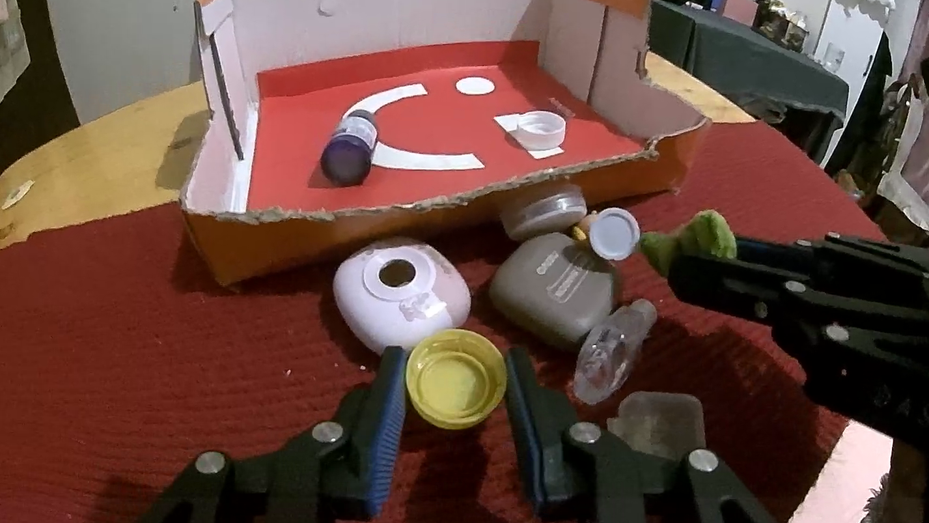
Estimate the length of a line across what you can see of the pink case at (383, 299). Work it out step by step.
Actual span ≈ 4.6 cm
Endpoints: (343, 318), (454, 267)
Span in pixels = sqrt((454 - 343)^2 + (318 - 267)^2) = 122 px
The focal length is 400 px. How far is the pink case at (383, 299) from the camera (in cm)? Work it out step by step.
Distance = focal length * actual span / span in pixels = 400 * 4.6 / 122 = 15.1 cm
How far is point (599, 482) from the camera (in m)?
0.062
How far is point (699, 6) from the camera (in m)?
1.014
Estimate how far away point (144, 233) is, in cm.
18.7
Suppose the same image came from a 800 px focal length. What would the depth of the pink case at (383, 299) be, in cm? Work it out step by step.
Distance = focal length * actual span / span in pixels = 800 * 4.6 / 122 = 30.2 cm
